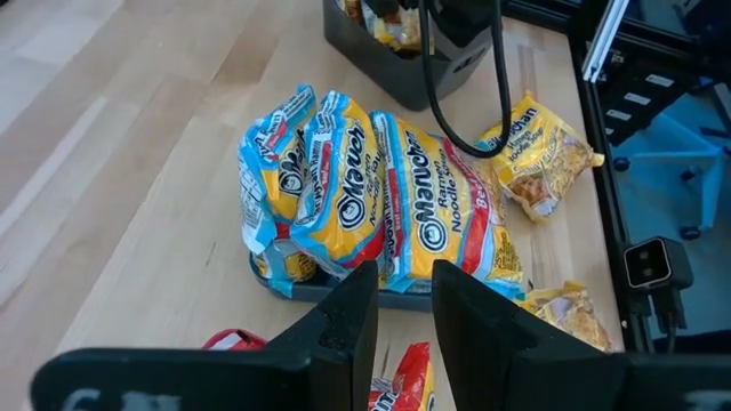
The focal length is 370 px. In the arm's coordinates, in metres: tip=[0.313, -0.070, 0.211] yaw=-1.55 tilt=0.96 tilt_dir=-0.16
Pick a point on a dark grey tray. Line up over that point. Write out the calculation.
Dark grey tray: pixel (311, 290)
Spot straight below the gripper: (317, 384)
Gap right in the image ≈ -0.015 m
Gap up in the image ≈ 0.055 m
Image right, in the arm's axes = (cos(yaw), sin(yaw)) = (cos(-1.55), sin(-1.55)) = (0.021, -1.000)
Image up, in the arm's axes = (-sin(yaw), cos(yaw)) = (1.000, 0.021)
Move = gap right × image right + gap up × image up = -0.015 × (0.021, -1.000) + 0.055 × (1.000, 0.021) = (0.055, 0.016) m
Goal = tip + move = (0.313, -0.070) + (0.055, 0.016) = (0.368, -0.054) m
Length of the move = √(0.055² + 0.016²) = 0.057 m
Lined up before the move (within 0.02 m)? 0.057 ≥ 0.02, so no
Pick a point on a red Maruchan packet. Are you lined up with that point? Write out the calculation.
Red Maruchan packet: pixel (404, 394)
Spot straight below the gripper: (317, 384)
Gap right in the image ≈ 0.024 m
Gap up in the image ≈ -0.022 m
Image right, in the arm's axes = (cos(yaw), sin(yaw)) = (cos(-1.55), sin(-1.55)) = (0.021, -1.000)
Image up, in the arm's axes = (-sin(yaw), cos(yaw)) = (1.000, 0.021)
Move = gap right × image right + gap up × image up = 0.024 × (0.021, -1.000) + (-0.022) × (1.000, 0.021) = (-0.021, -0.024) m
Goal = tip + move = (0.313, -0.070) + (-0.021, -0.024) = (0.292, -0.094) m
Length of the move = √((-0.021)² + (-0.024)²) = 0.032 m
Lined up (within 0.02 m)? 0.032 ≥ 0.02, so no
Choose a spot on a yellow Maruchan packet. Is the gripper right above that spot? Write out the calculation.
Yellow Maruchan packet: pixel (541, 161)
Spot straight below the gripper: (317, 384)
Gap right in the image ≈ 0.221 m
Gap up in the image ≈ 0.220 m
Image right, in the arm's axes = (cos(yaw), sin(yaw)) = (cos(-1.55), sin(-1.55)) = (0.021, -1.000)
Image up, in the arm's axes = (-sin(yaw), cos(yaw)) = (1.000, 0.021)
Move = gap right × image right + gap up × image up = 0.221 × (0.021, -1.000) + 0.220 × (1.000, 0.021) = (0.225, -0.216) m
Goal = tip + move = (0.313, -0.070) + (0.225, -0.216) = (0.538, -0.286) m
Length of the move = √(0.225² + (-0.216)²) = 0.312 m
Lined up (within 0.02 m)? 0.312 ≥ 0.02, so no
